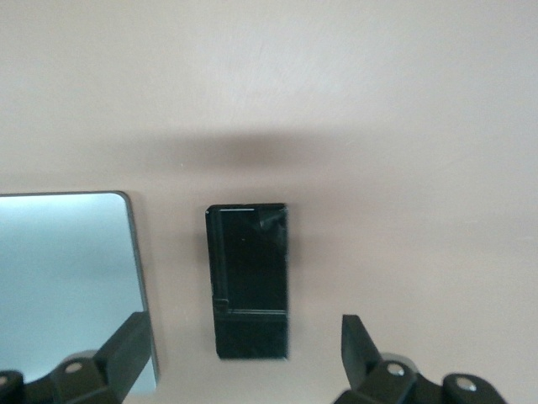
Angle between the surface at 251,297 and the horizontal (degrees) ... 2°
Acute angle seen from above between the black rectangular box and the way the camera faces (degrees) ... 2°
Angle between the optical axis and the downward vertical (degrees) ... 15°
